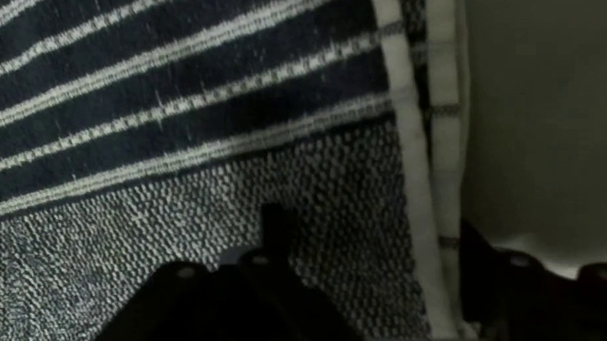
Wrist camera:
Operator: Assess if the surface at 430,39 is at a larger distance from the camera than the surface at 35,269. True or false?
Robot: False.
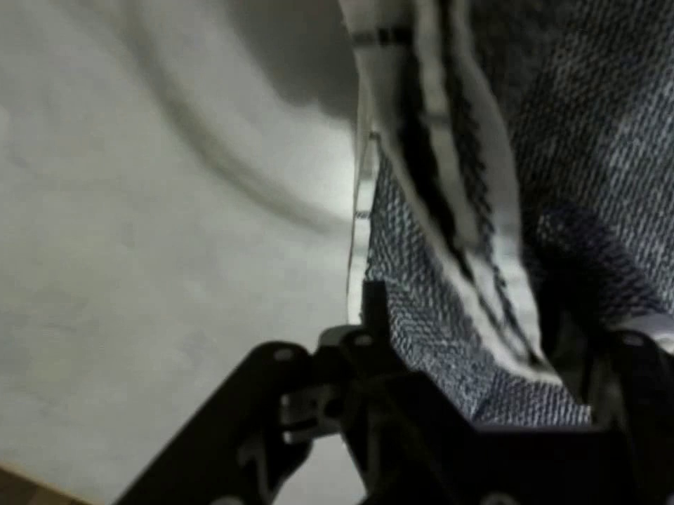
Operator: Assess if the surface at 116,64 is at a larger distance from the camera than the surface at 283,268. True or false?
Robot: False.
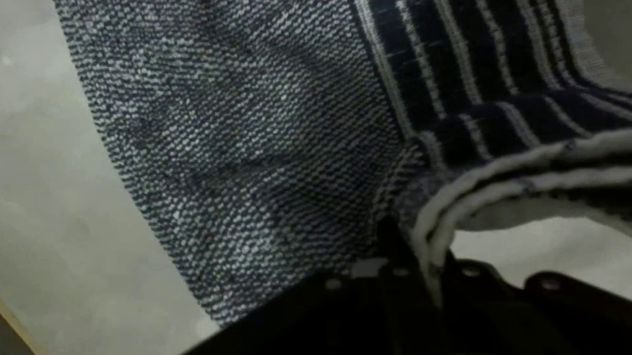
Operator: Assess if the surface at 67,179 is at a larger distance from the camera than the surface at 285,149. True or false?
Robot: True.
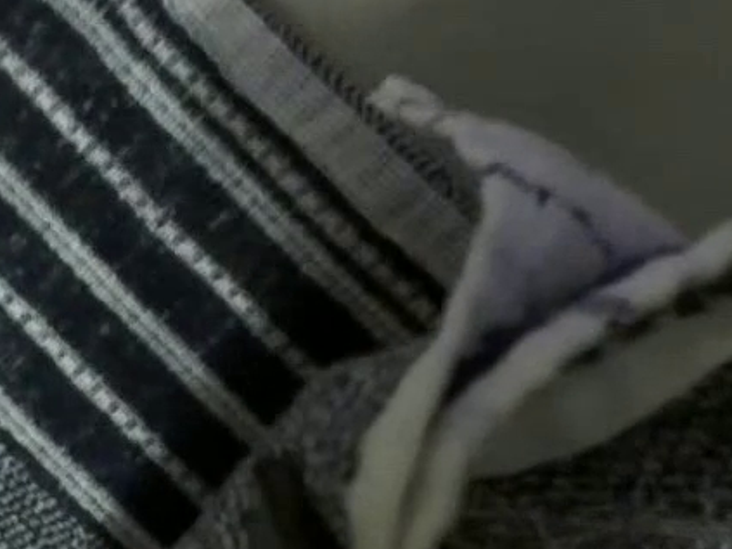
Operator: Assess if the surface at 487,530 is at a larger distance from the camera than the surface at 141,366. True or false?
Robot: False.
